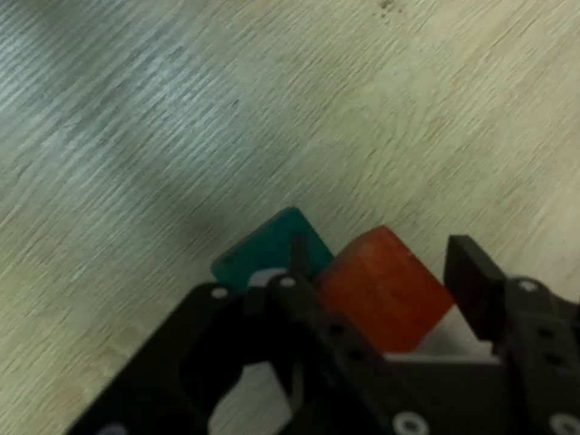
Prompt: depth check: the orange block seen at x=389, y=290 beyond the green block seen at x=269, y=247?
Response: No

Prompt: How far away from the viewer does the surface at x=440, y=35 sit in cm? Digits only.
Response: 28.2

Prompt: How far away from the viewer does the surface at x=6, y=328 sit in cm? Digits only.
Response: 24.1

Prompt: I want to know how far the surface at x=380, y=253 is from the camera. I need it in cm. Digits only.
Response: 15.9

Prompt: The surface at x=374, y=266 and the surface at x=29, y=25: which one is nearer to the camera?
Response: surface at x=374, y=266

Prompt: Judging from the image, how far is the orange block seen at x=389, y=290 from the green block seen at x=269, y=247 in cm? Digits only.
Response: 7.1

